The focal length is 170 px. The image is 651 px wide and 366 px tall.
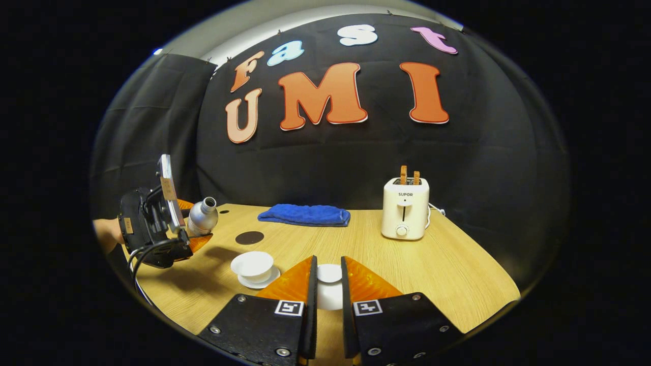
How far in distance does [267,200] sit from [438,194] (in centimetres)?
75.2

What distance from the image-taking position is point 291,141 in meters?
0.648

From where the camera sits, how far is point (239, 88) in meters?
0.714

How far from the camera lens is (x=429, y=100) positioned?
1.303 ft

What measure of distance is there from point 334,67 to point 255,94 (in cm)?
44.9

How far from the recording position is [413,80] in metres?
0.391

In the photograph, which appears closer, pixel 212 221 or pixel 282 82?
pixel 212 221

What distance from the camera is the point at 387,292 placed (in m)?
0.081

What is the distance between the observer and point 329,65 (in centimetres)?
50.1

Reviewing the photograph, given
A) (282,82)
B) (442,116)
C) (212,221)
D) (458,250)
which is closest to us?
(212,221)

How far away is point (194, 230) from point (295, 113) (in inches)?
23.74

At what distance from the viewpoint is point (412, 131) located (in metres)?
0.469

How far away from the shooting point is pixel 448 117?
39.1 centimetres

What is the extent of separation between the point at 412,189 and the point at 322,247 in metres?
0.277

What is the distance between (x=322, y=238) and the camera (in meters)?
0.447

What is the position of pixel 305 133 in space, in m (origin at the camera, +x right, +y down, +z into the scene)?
(-0.086, -0.245, 0.618)

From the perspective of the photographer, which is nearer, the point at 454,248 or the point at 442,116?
the point at 454,248

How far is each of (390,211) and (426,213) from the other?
0.095 metres

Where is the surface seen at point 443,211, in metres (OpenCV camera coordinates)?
(0.450, 0.105, 0.508)

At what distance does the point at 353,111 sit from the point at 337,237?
48.1 cm

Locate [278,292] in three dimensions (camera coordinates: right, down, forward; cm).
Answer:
(-3.3, 8.0, 8.5)

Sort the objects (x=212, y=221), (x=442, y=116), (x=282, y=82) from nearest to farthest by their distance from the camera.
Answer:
(x=212, y=221), (x=442, y=116), (x=282, y=82)

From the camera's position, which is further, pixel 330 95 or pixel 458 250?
pixel 330 95
